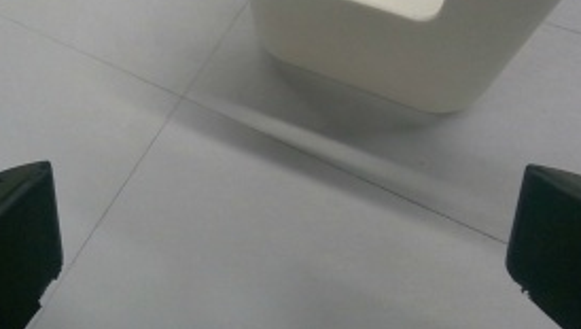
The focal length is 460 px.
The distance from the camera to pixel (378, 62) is 6.1 inches.
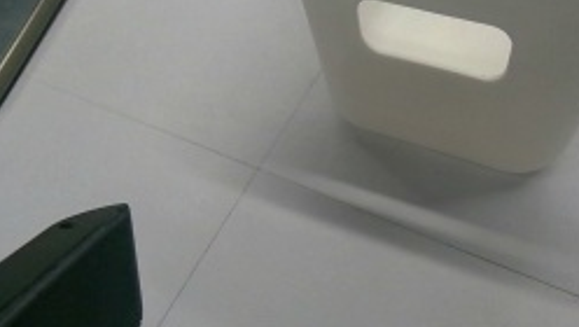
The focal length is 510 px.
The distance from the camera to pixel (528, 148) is 6.1 inches.
